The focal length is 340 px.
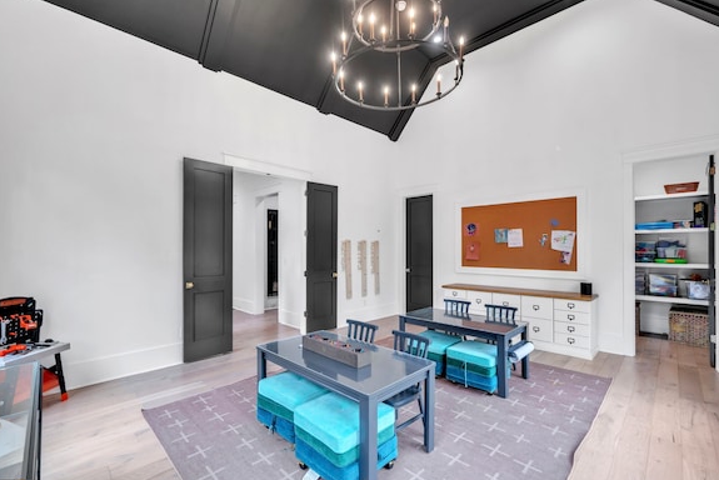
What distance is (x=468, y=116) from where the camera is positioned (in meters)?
5.63

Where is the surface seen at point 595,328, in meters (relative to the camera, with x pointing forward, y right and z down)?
(4.31, 2.99, 1.12)

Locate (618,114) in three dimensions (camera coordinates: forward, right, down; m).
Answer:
(4.27, 3.25, -1.58)

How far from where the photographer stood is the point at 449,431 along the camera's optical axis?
2502mm

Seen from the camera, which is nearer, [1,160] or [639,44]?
[1,160]

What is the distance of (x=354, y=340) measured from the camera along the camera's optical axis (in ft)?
9.08

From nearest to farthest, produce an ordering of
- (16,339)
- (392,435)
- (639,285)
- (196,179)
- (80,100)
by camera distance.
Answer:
(392,435)
(16,339)
(80,100)
(196,179)
(639,285)

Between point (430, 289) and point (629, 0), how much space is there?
15.8ft

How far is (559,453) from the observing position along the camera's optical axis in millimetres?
2255

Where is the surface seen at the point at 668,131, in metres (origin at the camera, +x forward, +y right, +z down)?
(3.95, 3.58, -1.26)

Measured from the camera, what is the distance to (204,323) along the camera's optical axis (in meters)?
4.02

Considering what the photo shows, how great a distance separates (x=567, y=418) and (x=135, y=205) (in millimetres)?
4522

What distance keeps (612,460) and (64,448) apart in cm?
364

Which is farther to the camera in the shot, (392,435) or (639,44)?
(639,44)

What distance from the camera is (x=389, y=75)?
5703mm

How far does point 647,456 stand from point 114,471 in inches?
133

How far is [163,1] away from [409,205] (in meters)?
4.77

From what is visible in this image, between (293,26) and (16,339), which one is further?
(293,26)

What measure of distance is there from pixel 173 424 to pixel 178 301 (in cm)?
163

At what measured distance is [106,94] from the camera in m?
3.37

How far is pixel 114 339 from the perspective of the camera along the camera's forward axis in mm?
3432

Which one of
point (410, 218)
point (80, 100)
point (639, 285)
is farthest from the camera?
point (410, 218)

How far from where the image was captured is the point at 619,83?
14.0 feet
